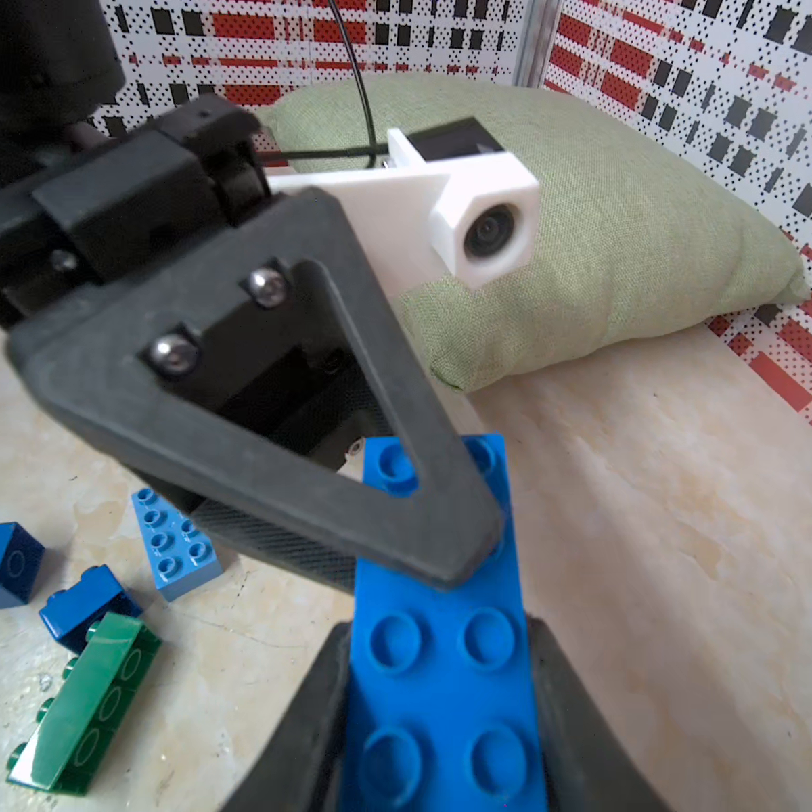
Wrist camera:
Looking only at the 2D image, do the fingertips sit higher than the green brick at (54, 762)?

Yes.

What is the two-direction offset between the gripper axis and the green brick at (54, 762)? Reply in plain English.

Translate 16.1 cm to the left and 12.4 cm down.

